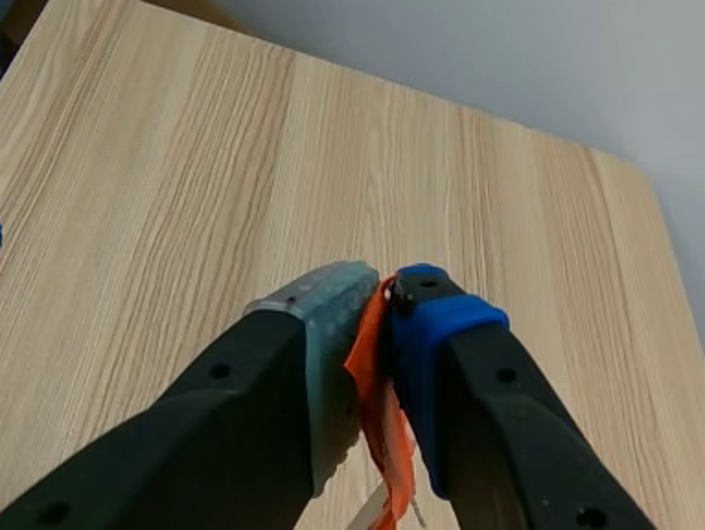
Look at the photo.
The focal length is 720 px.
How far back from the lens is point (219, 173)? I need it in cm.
around 56.6 cm
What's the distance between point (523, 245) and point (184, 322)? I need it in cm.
around 29.7 cm
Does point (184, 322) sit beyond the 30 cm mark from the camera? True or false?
true
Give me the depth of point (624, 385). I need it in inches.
around 22.0 in
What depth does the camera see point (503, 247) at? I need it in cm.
around 61.2 cm
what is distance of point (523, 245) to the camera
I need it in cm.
around 62.1 cm
